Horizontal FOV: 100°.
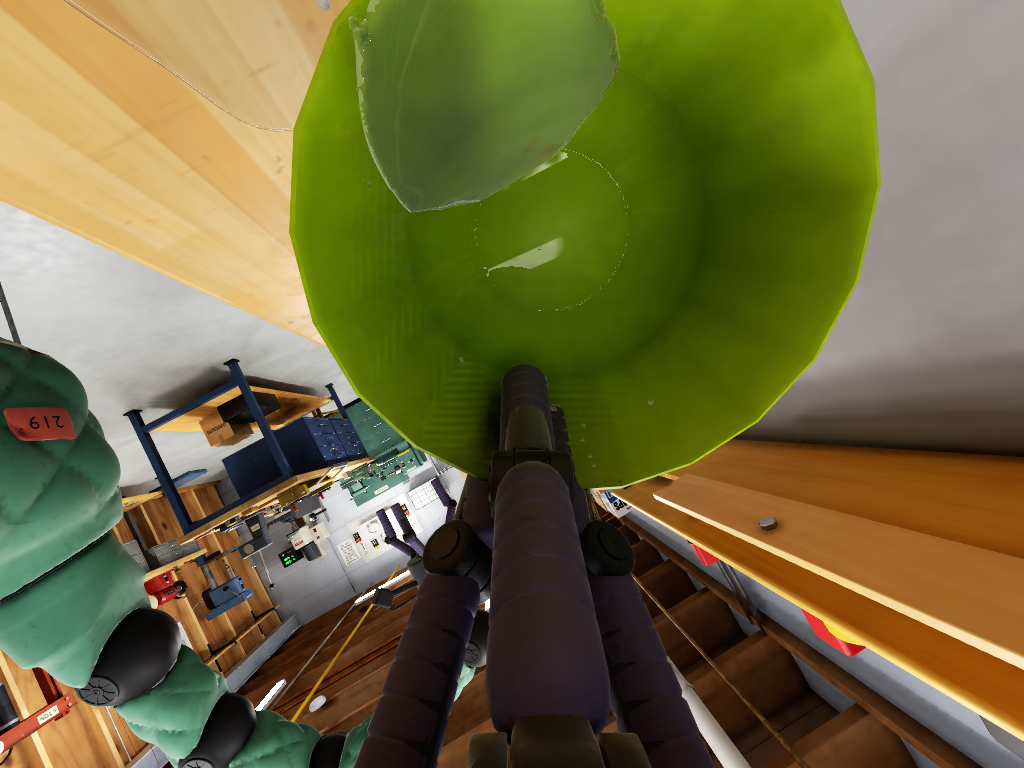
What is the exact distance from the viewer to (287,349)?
10.094 feet

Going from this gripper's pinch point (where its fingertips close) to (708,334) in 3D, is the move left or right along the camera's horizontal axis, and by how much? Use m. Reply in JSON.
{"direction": "right", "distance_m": 0.054}

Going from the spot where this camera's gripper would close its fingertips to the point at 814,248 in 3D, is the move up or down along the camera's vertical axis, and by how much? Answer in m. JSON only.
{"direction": "up", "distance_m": 0.045}

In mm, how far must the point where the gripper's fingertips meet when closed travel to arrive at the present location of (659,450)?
39

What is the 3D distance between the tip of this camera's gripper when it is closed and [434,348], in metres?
0.04

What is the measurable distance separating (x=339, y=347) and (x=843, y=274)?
111 millimetres

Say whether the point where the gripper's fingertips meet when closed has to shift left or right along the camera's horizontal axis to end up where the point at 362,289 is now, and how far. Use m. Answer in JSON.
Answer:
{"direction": "left", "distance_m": 0.042}

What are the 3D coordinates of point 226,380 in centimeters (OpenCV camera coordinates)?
(-201.1, -2.5, 303.4)

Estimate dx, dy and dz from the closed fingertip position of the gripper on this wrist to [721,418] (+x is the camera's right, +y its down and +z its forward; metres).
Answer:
(0.049, -0.005, -0.021)

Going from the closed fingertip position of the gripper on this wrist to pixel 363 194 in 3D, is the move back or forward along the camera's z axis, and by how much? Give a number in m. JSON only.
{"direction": "back", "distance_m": 0.026}

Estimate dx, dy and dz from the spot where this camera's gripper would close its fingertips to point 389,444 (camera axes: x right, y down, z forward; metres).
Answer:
(-1.602, 0.776, 5.490)

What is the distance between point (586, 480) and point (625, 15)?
0.11 meters

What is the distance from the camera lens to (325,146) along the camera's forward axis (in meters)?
0.09

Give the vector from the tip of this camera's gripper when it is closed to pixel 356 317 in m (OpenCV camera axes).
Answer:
(-0.042, -0.030, -0.026)

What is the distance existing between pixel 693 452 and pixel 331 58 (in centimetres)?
11.2

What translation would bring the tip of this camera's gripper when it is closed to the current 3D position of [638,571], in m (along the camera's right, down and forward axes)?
(0.795, 1.171, 2.591)

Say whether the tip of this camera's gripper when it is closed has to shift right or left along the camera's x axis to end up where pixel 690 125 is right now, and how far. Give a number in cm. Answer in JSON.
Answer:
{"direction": "right", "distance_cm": 4.6}

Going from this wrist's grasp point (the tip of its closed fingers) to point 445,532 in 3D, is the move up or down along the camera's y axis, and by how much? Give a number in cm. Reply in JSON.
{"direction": "down", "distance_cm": 2.1}

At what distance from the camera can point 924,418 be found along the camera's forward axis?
0.60 meters

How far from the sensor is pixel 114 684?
55.9 centimetres
